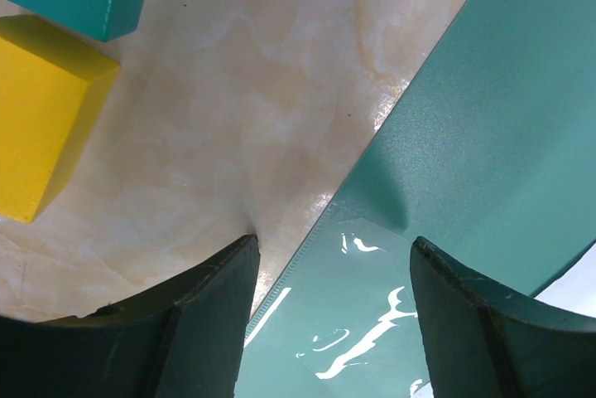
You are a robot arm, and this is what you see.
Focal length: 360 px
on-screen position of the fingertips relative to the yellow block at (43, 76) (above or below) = below
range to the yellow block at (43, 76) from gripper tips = 106 mm
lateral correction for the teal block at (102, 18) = 53 mm left
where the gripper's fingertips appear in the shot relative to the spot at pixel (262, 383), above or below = above
